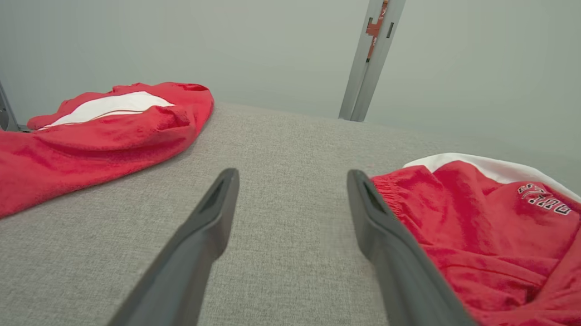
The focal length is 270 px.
What's the camera depth reading for the surface at <501, 117>?
A) 0.77 meters B) 0.18 meters C) 0.37 meters
-> A
Determine whether the surface at <69, 250> is located at a distance greater than 0.31 meters from the camera.
A) No B) Yes
-> A
Next, the distance between the surface at <494, 25> and the surface at <545, 33>.
A) 0.14 meters B) 0.05 meters C) 0.08 meters
-> A
how far is the surface at <501, 117> from the surface at <427, 268> in real life
A) 0.52 meters B) 0.91 meters
-> B
Check whether the distance from the camera to the surface at <70, 57> is below 1 meter.
A) No B) Yes
-> B
Find the depth of the surface at <166, 122>.
A) 0.53 meters B) 1.05 meters C) 0.13 meters D) 0.26 meters
-> D
What's the z-distance of the surface at <545, 33> from the camera?
A) 0.64 meters B) 0.45 meters
-> A
Find out if the surface at <427, 268> is farther than 0.03 meters from the camera
A) No B) Yes
-> B
